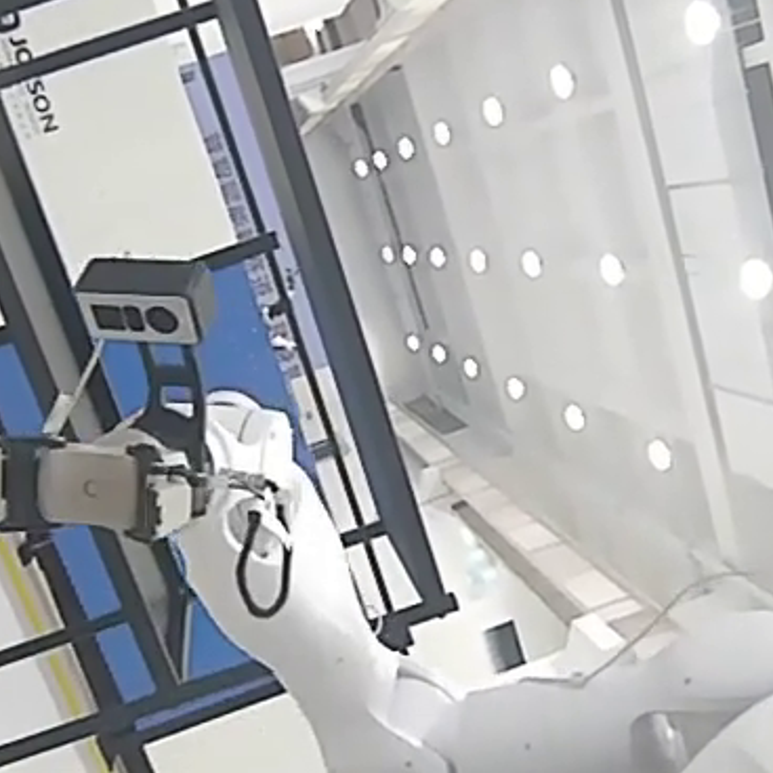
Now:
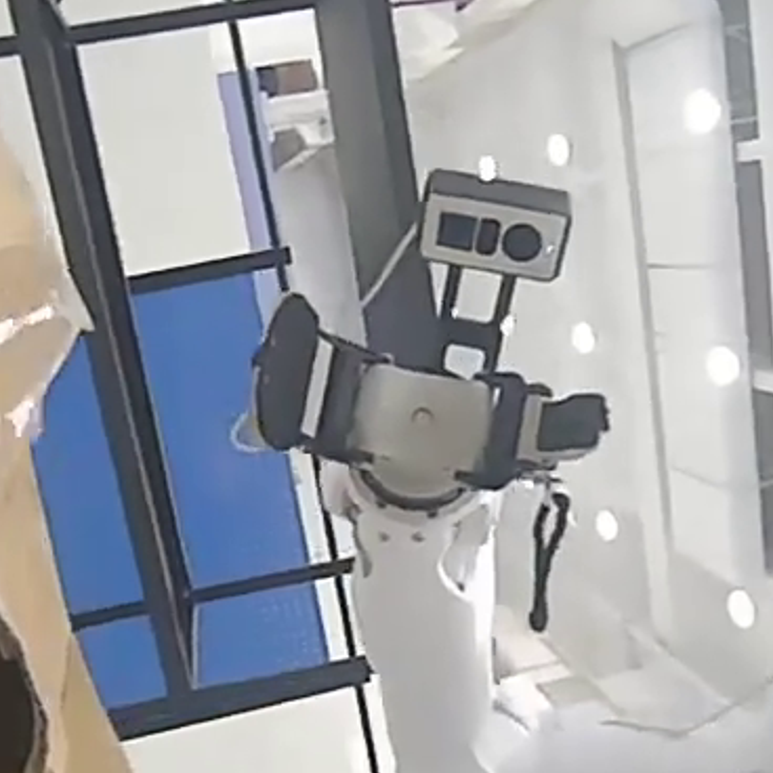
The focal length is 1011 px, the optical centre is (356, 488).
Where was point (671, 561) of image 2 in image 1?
[728, 483]
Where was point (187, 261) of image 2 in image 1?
[190, 253]
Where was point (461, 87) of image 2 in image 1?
[454, 32]
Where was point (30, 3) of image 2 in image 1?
out of view
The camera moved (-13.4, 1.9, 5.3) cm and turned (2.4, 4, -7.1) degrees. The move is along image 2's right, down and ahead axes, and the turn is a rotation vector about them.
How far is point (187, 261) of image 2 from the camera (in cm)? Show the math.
In image 1: (190, 253)
Lens distortion: small
With the camera's turn undone = (190, 253) rotated by (-2.4, -4, 7.1) degrees = (147, 271)
Disparity in x = 147 - 187 = -40 px
Pixels from centre = 147 - 356 = -209 px
Depth = (focal length × move right - pixels from centre × move ahead) / disparity = (1011 × (-13.4) - (-209) × 5.3) / (-40) = (-13547.4 - (-1107.7)) / (-40) = -12439.7 / (-40) = 311.0 cm
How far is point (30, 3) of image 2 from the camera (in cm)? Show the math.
In image 1: out of view, so can't triangulate
Depth by eye ≈ 92.8 cm
